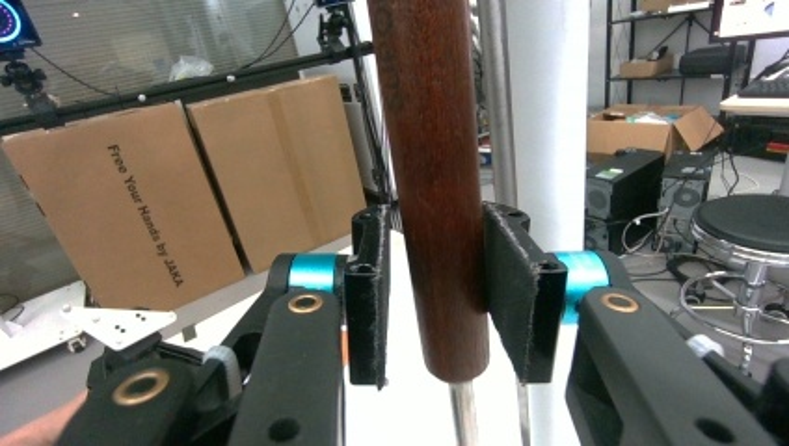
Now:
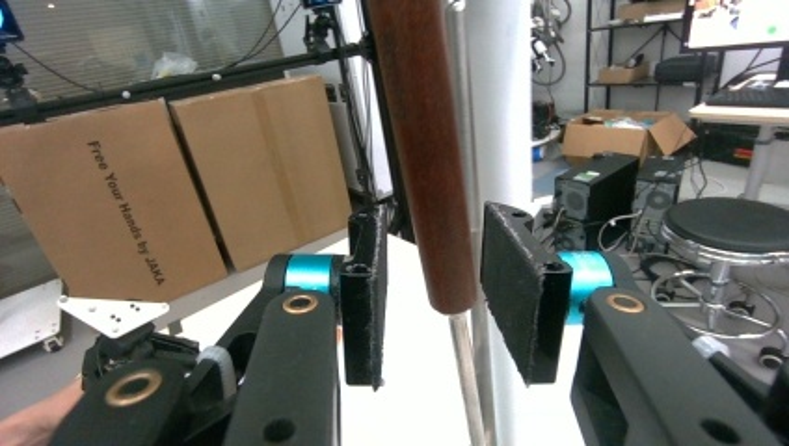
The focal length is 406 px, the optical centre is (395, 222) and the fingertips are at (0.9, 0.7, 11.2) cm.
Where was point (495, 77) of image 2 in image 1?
[542, 66]
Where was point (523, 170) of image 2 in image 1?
[574, 166]
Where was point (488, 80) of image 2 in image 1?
[532, 71]
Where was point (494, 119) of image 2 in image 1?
[538, 113]
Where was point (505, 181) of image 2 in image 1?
[550, 178]
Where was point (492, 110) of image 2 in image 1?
[535, 103]
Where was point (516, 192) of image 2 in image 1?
[561, 190]
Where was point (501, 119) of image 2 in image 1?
[547, 113]
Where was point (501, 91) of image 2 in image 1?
[548, 83]
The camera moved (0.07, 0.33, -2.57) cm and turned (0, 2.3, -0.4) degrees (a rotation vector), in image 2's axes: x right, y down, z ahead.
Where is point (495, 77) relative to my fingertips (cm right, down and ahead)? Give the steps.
Match in image 1: (542, 66)
Lens distortion: small
With the camera's turn undone = (542, 66) rotated by (0, -2.3, 0.4) degrees = (525, 69)
Disparity in x = 525 − 495 = 30 px
Pixels from centre = 525 − 395 = 130 px
Depth = (focal length × move right − pixels from centre × move ahead) ÷ disparity = (406 × 0.07 − 130 × (-2.57)) ÷ 30 = (28.42 − (-334.1)) ÷ 30 = 362.52 ÷ 30 = 12.1 cm
Right of the camera = (x − centre x) × depth ÷ focal length = (495 − 395) × 12.1 ÷ 406 = 3.0 cm
Down from the camera = (y − centre y) × depth ÷ focal length = (77 − 222) × 12.1 ÷ 406 = -4.3 cm
Offset = (right, down, depth) − fingertips = (3.0, -4.3, 12.1) − (0.9, 0.7, 11.2) = (2.1, -5.0, 0.9) cm
Would the fingertips close on that exact spot? no
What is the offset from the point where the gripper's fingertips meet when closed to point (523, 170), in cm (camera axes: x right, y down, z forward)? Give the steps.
Match in image 1: (574, 166)
Lens distortion: small
With the camera's turn undone = (574, 166) rotated by (0, -2.3, 0.4) degrees = (555, 168)
Disparity in x = 555 − 523 = 32 px
Pixels from centre = 555 − 395 = 160 px
Depth = (focal length × move right − pixels from centre × move ahead) ÷ disparity = (406 × 0.07 − 160 × (-2.57)) ÷ 32 = (28.42 − (-411.2)) ÷ 32 = 439.62 ÷ 32 = 13.7 cm
Right of the camera = (x − centre x) × depth ÷ focal length = (523 − 395) × 13.7 ÷ 406 = 4.3 cm
Down from the camera = (y − centre y) × depth ÷ focal length = (170 − 222) × 13.7 ÷ 406 = -1.8 cm
Offset = (right, down, depth) − fingertips = (4.3, -1.8, 13.7) − (0.9, 0.7, 11.2) = (3.4, -2.5, 2.5) cm
Would the fingertips close on that exact spot? no
